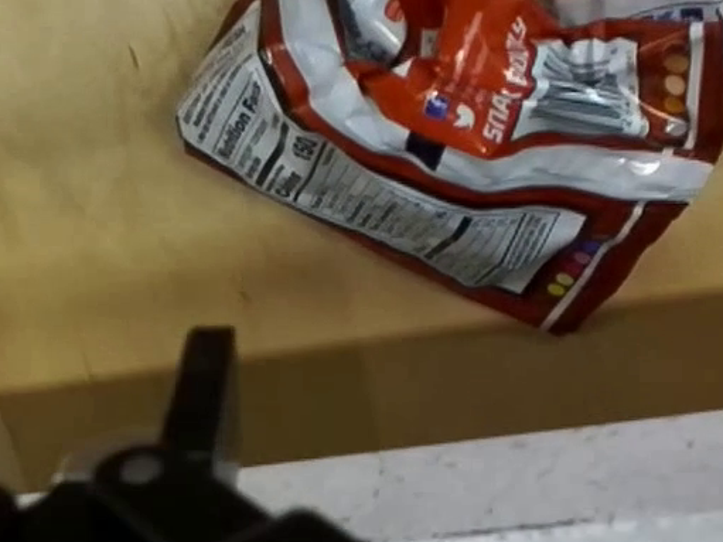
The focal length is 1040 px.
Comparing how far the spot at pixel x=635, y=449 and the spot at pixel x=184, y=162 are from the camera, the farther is the spot at pixel x=184, y=162.
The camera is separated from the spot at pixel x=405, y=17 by 28.6 cm.
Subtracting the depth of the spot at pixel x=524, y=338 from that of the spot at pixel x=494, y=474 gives -13.9 cm.
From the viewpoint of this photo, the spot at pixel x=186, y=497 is 11.1 cm away.
